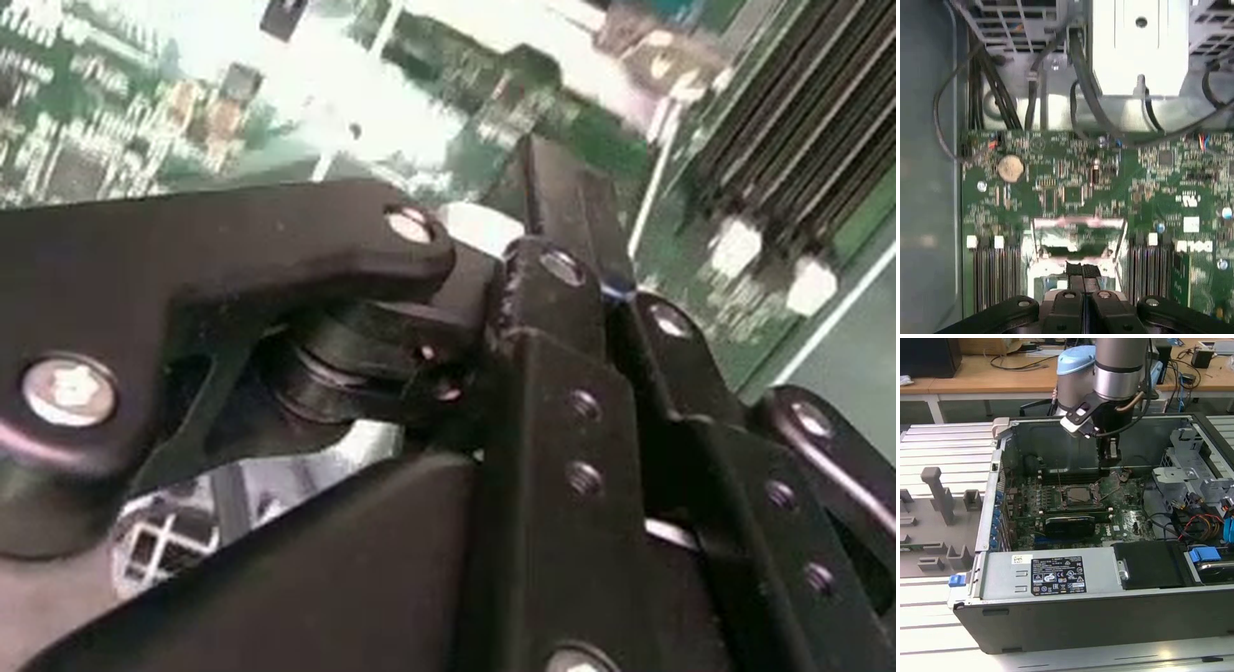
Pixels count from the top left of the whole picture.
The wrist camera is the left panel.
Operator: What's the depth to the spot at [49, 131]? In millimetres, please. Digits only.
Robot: 220
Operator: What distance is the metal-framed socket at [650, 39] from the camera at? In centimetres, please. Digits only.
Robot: 19.9
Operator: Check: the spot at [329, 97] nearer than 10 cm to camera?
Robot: No
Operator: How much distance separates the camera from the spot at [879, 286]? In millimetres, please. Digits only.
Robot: 224
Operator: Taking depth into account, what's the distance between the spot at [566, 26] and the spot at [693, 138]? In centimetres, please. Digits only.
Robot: 4.0
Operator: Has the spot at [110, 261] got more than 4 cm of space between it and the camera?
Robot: Yes
